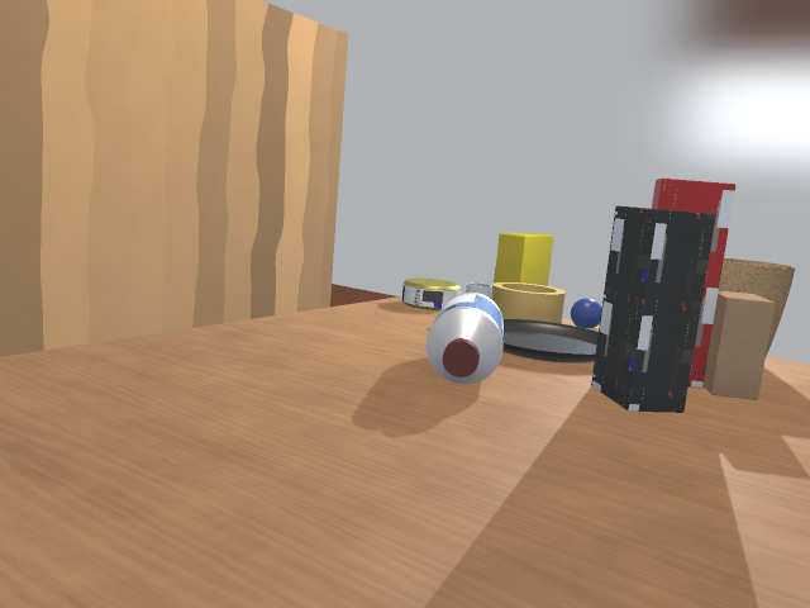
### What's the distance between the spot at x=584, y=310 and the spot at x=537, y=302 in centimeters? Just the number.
6.9

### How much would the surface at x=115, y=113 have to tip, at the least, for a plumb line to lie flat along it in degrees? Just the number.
0

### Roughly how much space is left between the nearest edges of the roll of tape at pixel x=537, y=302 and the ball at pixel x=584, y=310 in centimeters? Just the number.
1.0

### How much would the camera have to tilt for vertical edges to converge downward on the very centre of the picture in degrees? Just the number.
80

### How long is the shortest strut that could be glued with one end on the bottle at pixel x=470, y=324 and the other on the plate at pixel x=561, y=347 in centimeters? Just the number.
1.2

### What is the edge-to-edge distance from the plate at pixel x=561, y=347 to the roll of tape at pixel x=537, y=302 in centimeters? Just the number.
2.1

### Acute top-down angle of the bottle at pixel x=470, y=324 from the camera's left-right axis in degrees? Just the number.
81

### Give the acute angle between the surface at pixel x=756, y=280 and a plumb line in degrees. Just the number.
3

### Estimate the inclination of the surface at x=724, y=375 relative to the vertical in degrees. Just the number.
0

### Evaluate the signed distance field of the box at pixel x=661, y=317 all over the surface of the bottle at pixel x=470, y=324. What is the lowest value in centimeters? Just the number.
8.6

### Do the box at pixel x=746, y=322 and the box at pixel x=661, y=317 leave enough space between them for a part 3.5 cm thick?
Yep

